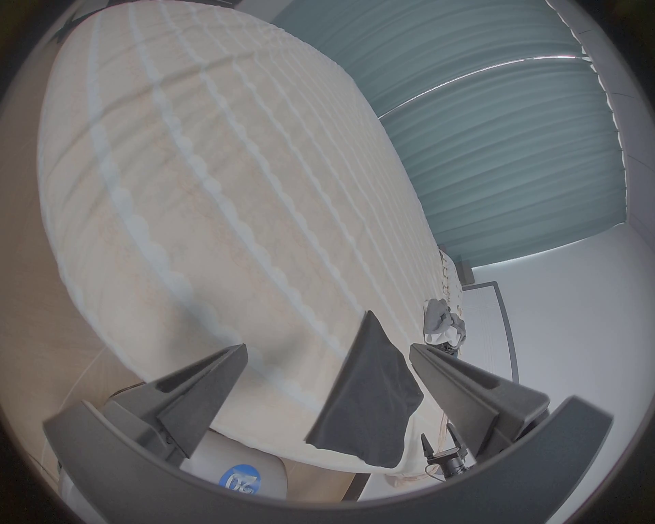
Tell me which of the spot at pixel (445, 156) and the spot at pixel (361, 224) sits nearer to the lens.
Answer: spot at pixel (361, 224)
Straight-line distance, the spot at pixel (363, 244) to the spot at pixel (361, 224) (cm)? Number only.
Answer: 4.2
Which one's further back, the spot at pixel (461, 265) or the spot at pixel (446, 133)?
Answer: spot at pixel (461, 265)
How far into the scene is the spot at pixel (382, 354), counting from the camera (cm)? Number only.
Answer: 27.7
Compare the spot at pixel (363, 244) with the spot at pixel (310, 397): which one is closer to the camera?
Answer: spot at pixel (310, 397)
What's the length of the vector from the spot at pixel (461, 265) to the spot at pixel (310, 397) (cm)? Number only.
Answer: 194.6
